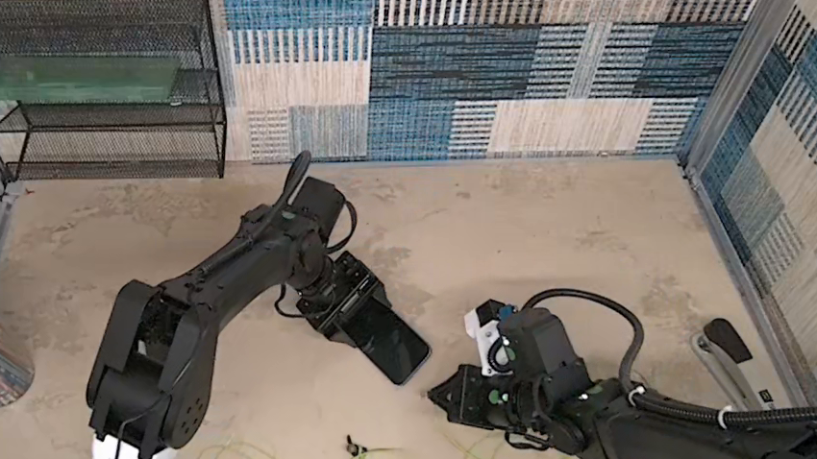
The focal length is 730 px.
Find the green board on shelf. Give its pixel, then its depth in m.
(22, 79), 0.996 m
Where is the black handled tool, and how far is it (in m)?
(718, 342), 0.961 m
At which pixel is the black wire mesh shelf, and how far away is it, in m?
(63, 63), 1.085 m
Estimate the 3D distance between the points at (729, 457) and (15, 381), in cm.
81.6
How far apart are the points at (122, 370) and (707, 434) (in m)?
0.471
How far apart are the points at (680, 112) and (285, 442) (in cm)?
84.1
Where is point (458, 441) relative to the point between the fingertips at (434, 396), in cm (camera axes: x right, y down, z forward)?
3.1, 6.0, 1.0
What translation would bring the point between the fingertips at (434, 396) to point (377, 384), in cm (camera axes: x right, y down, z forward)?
-6.7, 0.0, 7.3
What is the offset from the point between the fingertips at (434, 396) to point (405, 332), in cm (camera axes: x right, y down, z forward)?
-3.0, -7.2, 6.3
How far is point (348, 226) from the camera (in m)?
0.916
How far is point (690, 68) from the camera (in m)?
1.135
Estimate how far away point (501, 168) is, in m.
1.234
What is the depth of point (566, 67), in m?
1.140
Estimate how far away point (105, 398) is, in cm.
62.6
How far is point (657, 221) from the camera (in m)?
1.157
